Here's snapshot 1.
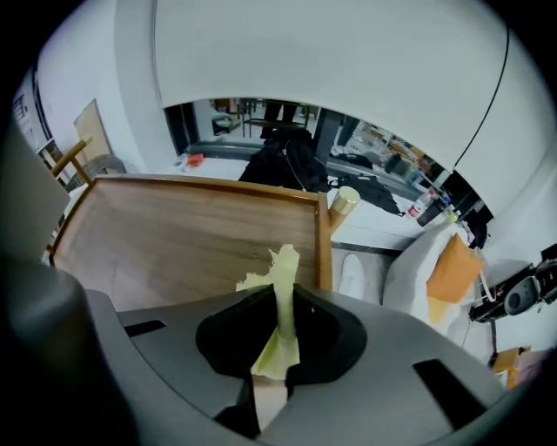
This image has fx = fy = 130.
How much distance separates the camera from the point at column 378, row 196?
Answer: 63.9 cm
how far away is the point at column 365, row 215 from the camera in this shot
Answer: 62.1 cm
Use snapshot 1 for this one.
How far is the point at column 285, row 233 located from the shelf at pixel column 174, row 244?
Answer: 13.2 cm
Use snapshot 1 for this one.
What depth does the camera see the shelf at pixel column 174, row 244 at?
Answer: 12.8 cm
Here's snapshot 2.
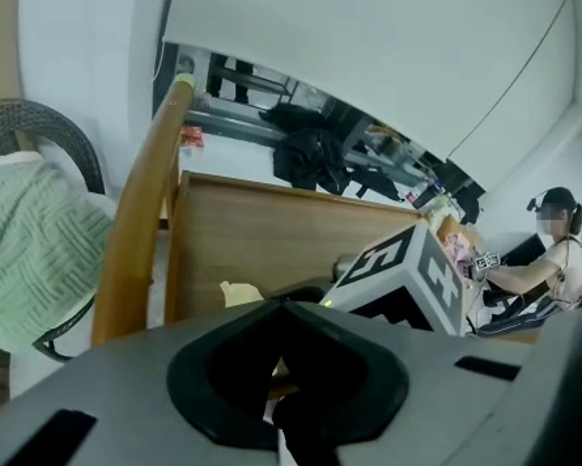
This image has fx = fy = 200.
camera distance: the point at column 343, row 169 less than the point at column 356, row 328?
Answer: nope
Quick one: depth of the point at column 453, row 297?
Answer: 9.9 cm
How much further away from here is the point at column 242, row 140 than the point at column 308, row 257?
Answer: 52.8 cm
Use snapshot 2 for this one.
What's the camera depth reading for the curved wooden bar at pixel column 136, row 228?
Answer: 8.8 cm
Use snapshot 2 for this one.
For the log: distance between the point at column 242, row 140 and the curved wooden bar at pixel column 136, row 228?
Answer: 87.5 cm
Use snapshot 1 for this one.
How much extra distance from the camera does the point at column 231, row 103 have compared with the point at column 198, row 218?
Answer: 211.5 cm
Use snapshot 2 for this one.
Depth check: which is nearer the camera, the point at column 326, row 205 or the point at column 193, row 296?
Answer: the point at column 193, row 296
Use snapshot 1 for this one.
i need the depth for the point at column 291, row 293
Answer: 9.7 cm
